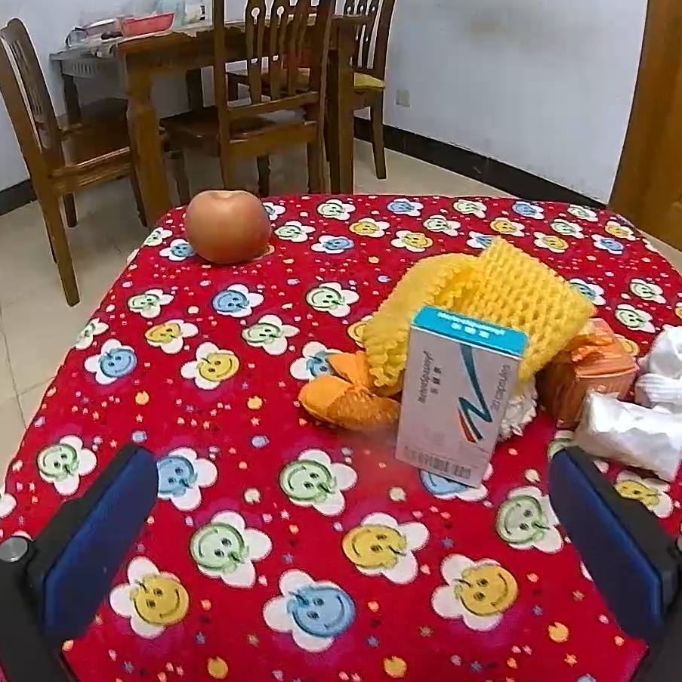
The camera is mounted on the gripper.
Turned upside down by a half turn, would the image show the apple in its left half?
no
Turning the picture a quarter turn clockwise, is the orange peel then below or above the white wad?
above
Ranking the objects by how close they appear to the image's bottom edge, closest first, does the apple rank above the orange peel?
no
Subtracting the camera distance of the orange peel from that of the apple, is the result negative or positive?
positive
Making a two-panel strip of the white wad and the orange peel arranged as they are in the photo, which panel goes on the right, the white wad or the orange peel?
the white wad
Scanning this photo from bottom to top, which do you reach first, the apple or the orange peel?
the orange peel
